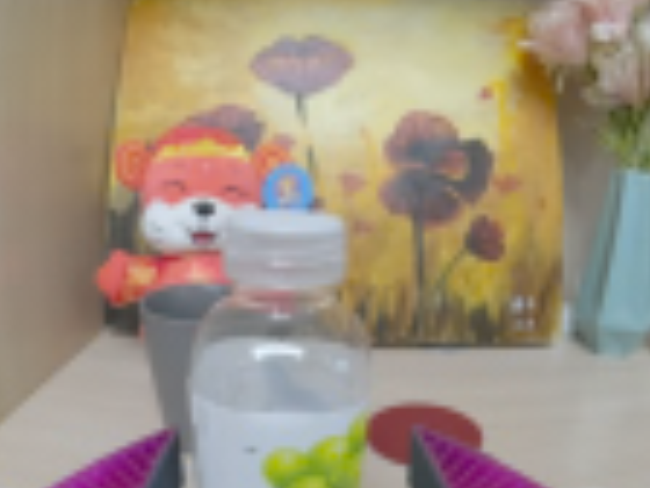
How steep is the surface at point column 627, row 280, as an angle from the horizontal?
84 degrees
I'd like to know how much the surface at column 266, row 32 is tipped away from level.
77 degrees
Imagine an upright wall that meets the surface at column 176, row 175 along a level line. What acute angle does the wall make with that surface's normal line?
58 degrees
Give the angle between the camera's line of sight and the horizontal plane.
11 degrees
